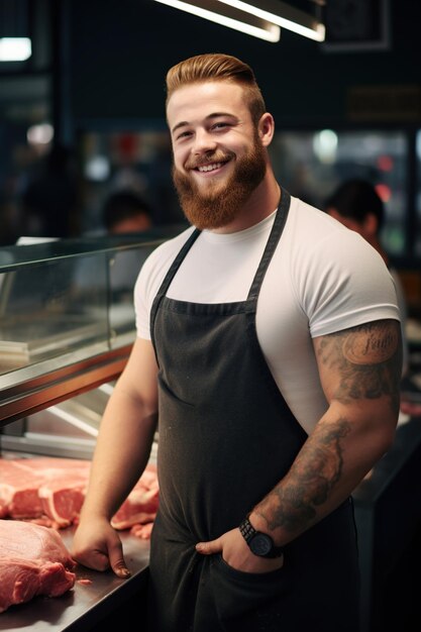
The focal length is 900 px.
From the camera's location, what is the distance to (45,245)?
295 centimetres

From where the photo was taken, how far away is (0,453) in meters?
3.16

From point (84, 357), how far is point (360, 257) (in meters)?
1.13

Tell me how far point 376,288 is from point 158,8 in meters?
6.57

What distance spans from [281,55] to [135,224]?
3030 millimetres

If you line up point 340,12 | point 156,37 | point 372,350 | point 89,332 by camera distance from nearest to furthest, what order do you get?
1. point 372,350
2. point 89,332
3. point 340,12
4. point 156,37

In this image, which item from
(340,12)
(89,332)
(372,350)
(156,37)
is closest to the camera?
(372,350)

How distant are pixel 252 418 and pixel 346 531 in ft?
1.33

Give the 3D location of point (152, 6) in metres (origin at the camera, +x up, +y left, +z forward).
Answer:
(2.72, 0.51, 7.91)

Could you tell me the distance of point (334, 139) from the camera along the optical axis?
7758 millimetres

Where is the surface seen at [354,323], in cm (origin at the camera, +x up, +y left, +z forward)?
(-2, -31, 195)

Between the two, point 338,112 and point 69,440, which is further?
point 338,112

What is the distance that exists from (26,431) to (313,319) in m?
1.58

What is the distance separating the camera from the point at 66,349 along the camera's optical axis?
9.21 feet

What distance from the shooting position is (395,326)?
1984mm

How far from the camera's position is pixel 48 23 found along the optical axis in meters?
8.38

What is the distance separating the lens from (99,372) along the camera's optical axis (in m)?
2.83

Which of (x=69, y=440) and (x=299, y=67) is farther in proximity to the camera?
(x=299, y=67)

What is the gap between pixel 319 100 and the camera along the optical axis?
755 centimetres

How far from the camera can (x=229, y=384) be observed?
2104 mm

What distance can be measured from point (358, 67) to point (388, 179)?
0.96 metres

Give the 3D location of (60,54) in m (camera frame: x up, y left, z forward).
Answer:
(2.45, 1.40, 8.40)

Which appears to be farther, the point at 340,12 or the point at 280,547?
the point at 340,12
